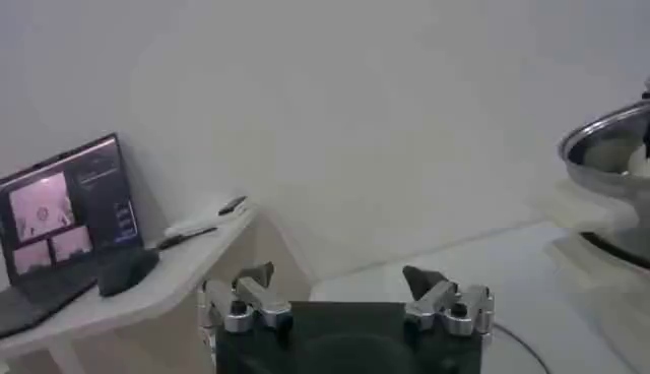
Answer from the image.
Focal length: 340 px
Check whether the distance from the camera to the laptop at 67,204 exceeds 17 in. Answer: yes
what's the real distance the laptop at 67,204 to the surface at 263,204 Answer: 17 in
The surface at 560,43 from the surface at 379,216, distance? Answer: 17 in
